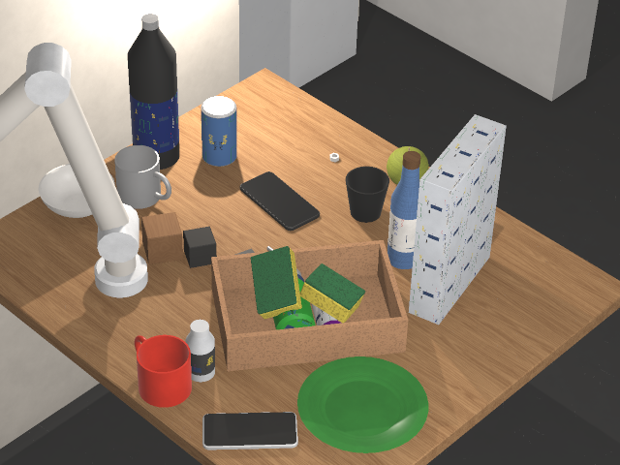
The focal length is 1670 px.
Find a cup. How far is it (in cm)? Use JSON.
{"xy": [366, 193], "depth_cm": 298.6}
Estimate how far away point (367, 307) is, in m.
2.872
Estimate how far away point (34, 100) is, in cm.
259.5
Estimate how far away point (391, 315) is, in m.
2.838
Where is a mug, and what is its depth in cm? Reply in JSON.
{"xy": [139, 176], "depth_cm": 300.9}
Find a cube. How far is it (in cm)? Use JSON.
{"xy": [162, 238], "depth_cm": 291.1}
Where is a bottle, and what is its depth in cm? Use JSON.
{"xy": [201, 351], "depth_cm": 268.8}
